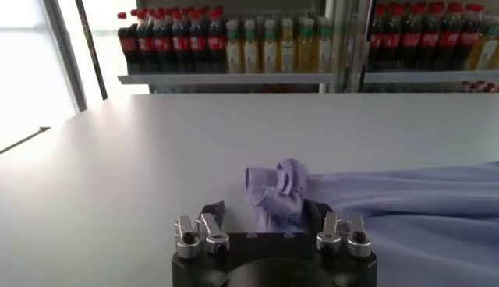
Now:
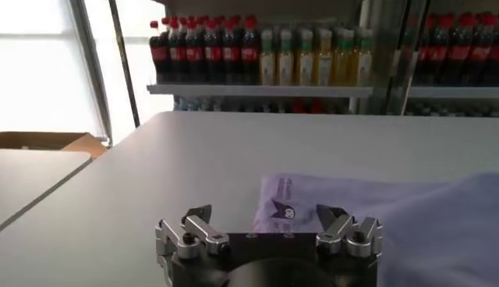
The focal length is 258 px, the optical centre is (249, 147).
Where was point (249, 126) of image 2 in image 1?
[194, 104]
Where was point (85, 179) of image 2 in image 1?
[31, 147]
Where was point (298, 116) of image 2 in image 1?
[242, 95]
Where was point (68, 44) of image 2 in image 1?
[42, 38]
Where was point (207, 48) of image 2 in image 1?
[175, 38]
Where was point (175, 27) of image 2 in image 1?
[142, 18]
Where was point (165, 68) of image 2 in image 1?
[135, 58]
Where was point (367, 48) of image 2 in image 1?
[327, 36]
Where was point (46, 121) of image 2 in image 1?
[23, 116]
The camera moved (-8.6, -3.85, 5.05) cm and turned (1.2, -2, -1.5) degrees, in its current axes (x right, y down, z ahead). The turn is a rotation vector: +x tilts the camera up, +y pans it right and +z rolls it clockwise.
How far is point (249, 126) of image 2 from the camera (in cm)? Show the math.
In image 1: (194, 104)
Lens distortion: small
Without the rotation = (194, 104) rotated by (-1.2, 2, 1.5) degrees = (205, 109)
Shift in x = 205 − 249 = -44 px
Pixels from centre = 205 − 249 = -44 px
Depth = (focal length × move right − pixels from centre × move ahead) / shift = (258 × (-8.6) − (-44) × 5.05) / (-44) = (-2218.8 − (-222.2)) / (-44) = -1996.6 / (-44) = 45.4 cm
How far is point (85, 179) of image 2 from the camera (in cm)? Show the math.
In image 1: (31, 147)
Lens distortion: small
Without the rotation = (31, 147) rotated by (-1.2, 2, 1.5) degrees = (46, 147)
Shift in x = 46 − 85 = -39 px
Pixels from centre = 46 − 249 = -203 px
Depth = (focal length × move right − pixels from centre × move ahead) / shift = (258 × (-8.6) − (-203) × 5.05) / (-39) = (-2218.8 − (-1025.15)) / (-39) = -1193.65 / (-39) = 30.6 cm
